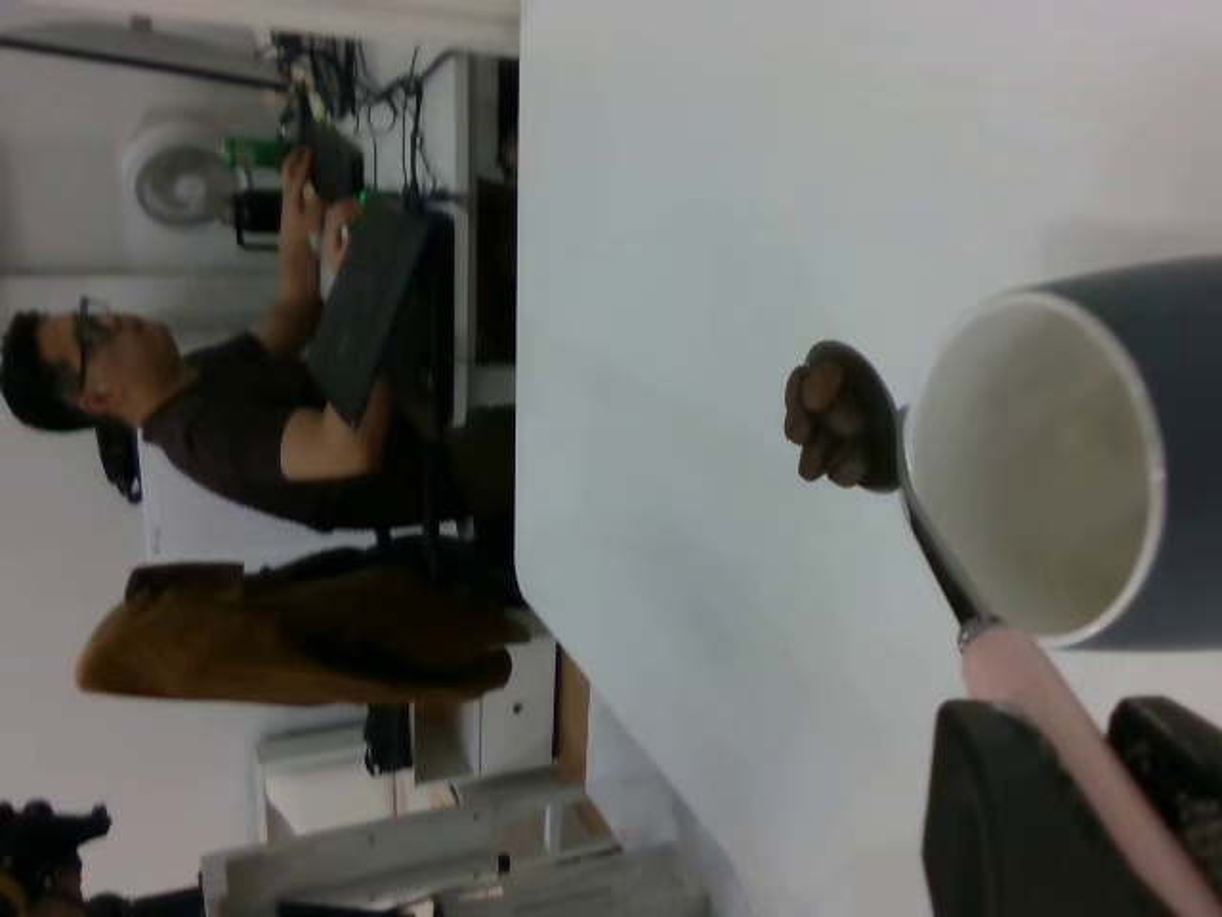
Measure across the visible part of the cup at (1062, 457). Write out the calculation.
True span ≈ 7.6 cm
Edge pixels: (1062, 281), (1062, 646)
Apparent span = 646 - 281 = 365 px
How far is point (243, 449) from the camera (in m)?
1.75
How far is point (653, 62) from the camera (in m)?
0.59
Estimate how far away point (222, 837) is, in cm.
310.4
